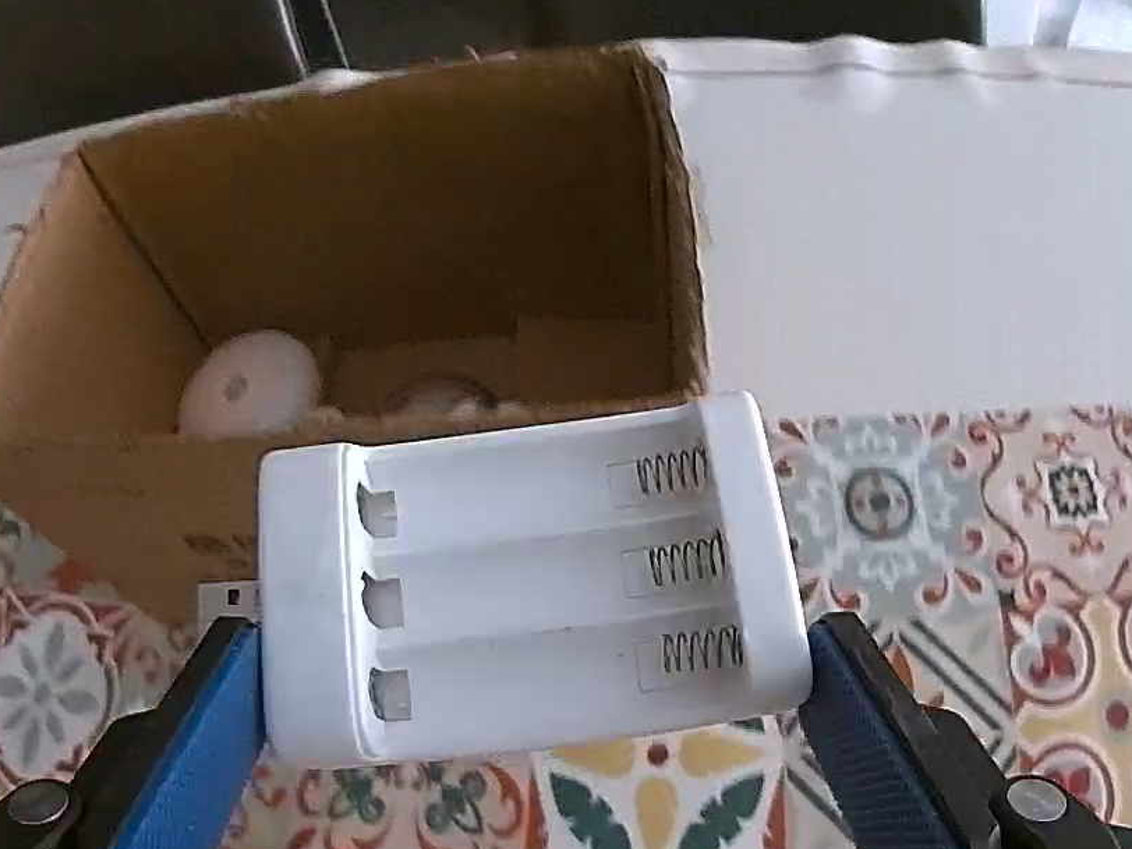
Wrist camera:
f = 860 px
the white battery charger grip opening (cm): 4.6
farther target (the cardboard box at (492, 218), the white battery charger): cardboard box
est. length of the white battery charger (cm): 7.1
